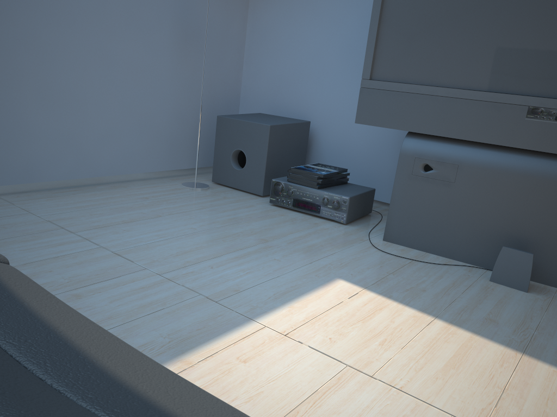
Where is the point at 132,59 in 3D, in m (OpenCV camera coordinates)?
(-0.78, -0.79, 2.57)

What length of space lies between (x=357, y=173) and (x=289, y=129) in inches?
19.1

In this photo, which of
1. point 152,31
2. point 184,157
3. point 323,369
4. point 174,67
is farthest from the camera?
point 184,157

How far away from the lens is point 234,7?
3.07 m

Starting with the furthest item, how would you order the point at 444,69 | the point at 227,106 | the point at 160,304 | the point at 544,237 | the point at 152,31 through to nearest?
the point at 227,106 → the point at 152,31 → the point at 444,69 → the point at 544,237 → the point at 160,304

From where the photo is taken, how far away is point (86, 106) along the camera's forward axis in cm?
242

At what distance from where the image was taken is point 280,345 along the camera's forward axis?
47.5 inches

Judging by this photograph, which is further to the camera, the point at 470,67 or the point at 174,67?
the point at 174,67

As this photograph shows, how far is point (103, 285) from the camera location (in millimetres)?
1417

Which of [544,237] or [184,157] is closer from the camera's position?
[544,237]

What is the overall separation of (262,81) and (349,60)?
0.65 m

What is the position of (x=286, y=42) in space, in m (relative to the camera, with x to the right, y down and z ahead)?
(0.05, -1.05, 3.02)

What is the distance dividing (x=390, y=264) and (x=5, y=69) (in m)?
1.82

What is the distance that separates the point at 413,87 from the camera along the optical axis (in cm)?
205

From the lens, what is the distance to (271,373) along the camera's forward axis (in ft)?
3.56

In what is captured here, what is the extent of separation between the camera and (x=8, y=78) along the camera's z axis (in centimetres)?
210

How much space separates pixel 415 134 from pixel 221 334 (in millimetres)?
1316

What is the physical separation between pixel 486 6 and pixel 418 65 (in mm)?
328

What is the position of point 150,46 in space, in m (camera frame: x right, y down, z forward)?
(-0.70, -0.89, 2.64)

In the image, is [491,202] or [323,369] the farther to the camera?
[491,202]

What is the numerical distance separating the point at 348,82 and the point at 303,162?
537mm

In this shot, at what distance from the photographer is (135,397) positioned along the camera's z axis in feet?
1.29

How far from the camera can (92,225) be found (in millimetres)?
1931
